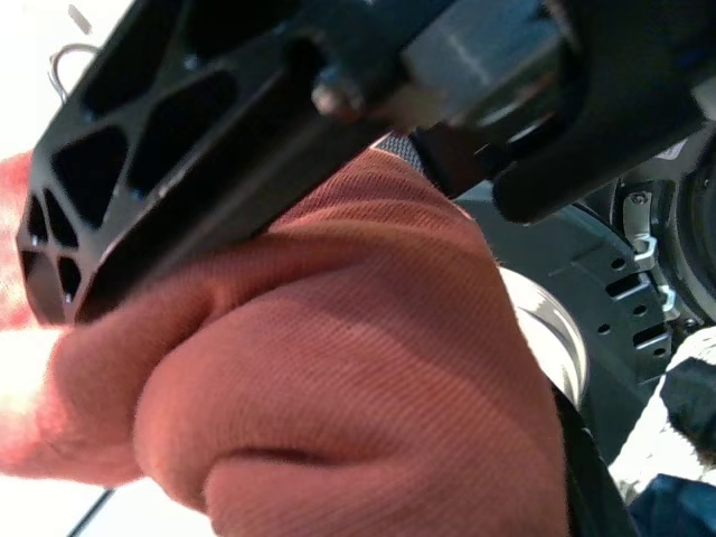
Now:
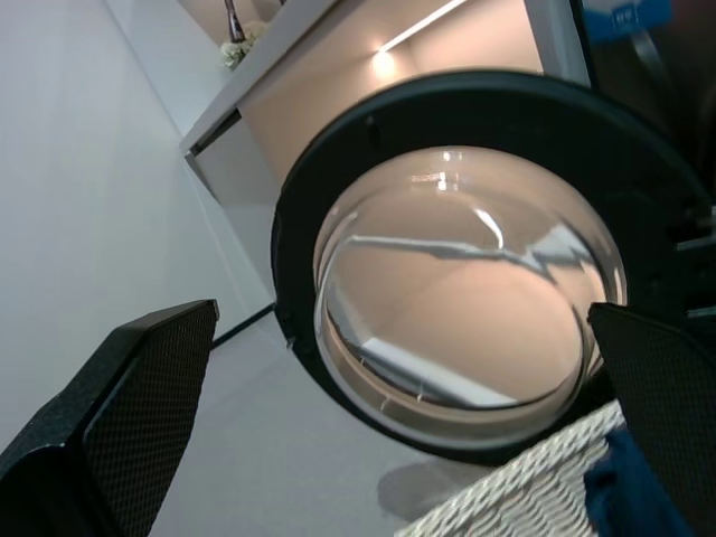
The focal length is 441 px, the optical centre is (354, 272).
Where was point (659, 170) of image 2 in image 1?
[592, 244]
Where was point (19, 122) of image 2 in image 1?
out of view
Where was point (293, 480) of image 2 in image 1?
out of view
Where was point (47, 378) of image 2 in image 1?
out of view
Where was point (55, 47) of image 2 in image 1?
out of view
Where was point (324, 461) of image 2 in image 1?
out of view
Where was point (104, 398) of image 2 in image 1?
on the gripper
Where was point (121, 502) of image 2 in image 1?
on the gripper
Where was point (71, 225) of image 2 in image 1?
out of view
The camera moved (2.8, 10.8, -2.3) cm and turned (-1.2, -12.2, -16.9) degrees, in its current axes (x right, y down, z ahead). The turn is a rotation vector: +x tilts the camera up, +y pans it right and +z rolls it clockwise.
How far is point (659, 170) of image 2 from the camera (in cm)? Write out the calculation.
Match in image 1: (592, 244)
Lens distortion: small
With the camera's turn undone = (592, 244) rotated by (1.2, 12.2, 16.9) degrees = (729, 327)
Disparity in y = 327 - 170 = 157 px
Pixels from centre = 327 - 272 = 55 px
Depth = (focal length * move down - pixels from centre * move ahead) / disparity = (441 * 10.8 - 55 * (-2.3)) / 157 = (4762.8 - (-126.5)) / 157 = 4889.3 / 157 = 31.1 cm
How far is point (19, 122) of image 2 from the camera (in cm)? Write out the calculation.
Match in image 1: out of view, so can't triangulate
Depth by eye: about 132.3 cm
